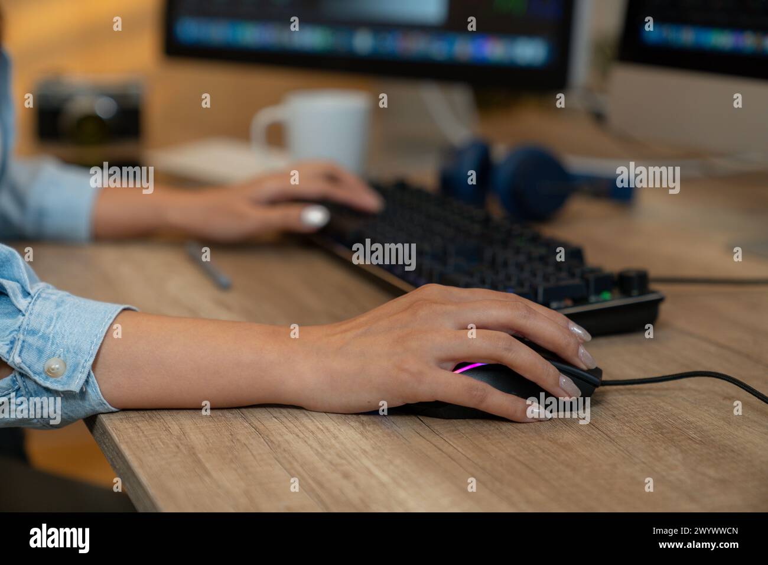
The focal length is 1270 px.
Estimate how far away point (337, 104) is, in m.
1.265
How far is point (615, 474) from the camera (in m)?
0.731
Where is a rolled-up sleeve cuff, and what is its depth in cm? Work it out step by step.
Location: (62, 337)
Endpoints: (30, 377), (93, 301)
Size in pixels = √((93 − 30)² + (377 − 301)²) = 99 px
Physical size ≈ 6.2 cm
Depth = focal length × physical size / size in pixels = 1270 × 6.2 / 99 = 79.5 cm
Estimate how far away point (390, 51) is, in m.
1.260
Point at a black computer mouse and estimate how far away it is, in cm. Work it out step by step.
Location: (507, 386)
Endpoints: (403, 408), (598, 367)
Size in pixels = √((598 − 403)² + (408 − 367)²) = 199 px
Physical size ≈ 12.3 cm
Depth = focal length × physical size / size in pixels = 1270 × 12.3 / 199 = 78.5 cm
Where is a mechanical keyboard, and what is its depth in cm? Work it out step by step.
Location: (485, 258)
Endpoints: (332, 215), (657, 307)
Size in pixels = √((657 − 332)² + (307 − 215)²) = 338 px
Physical size ≈ 24.8 cm
Depth = focal length × physical size / size in pixels = 1270 × 24.8 / 338 = 93.2 cm
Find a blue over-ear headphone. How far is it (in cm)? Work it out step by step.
Location: (520, 180)
Endpoints: (440, 171), (630, 194)
Size in pixels = √((630 − 440)² + (194 − 171)²) = 191 px
Physical size ≈ 17.6 cm
Depth = focal length × physical size / size in pixels = 1270 × 17.6 / 191 = 117.0 cm
